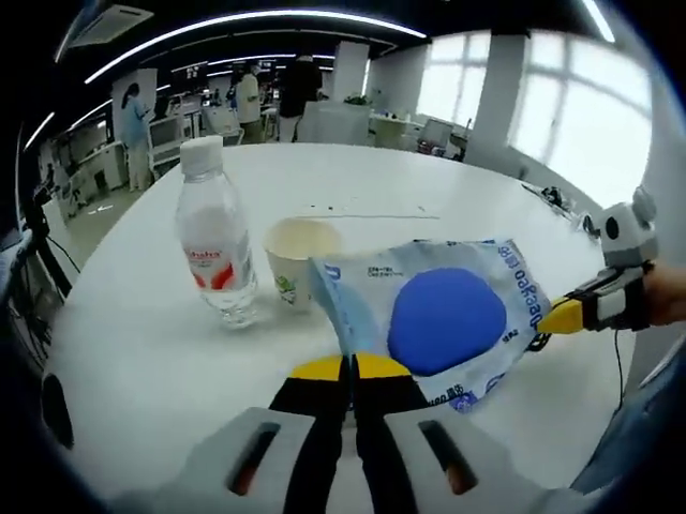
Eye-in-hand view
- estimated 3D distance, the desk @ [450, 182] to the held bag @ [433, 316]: 26.6 inches
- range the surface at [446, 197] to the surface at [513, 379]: 19.2 inches
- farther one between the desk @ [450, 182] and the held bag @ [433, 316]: the desk
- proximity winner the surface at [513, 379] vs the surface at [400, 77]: the surface at [513, 379]
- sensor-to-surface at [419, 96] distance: 134.7 inches
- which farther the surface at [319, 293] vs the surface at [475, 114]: the surface at [475, 114]
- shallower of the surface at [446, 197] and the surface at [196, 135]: the surface at [446, 197]
